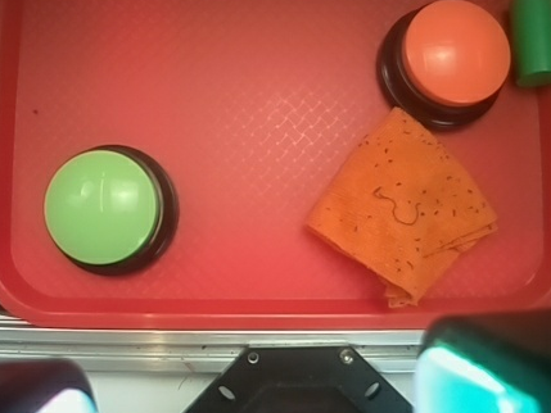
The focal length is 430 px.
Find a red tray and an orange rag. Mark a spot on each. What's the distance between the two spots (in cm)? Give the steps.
Red tray: at (256, 75), depth ≈ 29.6 cm
Orange rag: at (402, 204), depth ≈ 25.4 cm
Offset in the image plane ≈ 12.9 cm
Depth offset = 29.6 - 25.4 = 4.2 cm
Total distance = sqrt(offset in the image plane^2 + depth offset^2) = sqrt(12.9^2 + 4.2^2) = 13.6 cm
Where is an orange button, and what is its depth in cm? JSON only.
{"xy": [457, 50], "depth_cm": 26.1}
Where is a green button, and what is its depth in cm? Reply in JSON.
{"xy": [102, 207], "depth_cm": 25.7}
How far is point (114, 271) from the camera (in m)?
0.278
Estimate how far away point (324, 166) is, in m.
0.293
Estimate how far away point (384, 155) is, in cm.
27.0
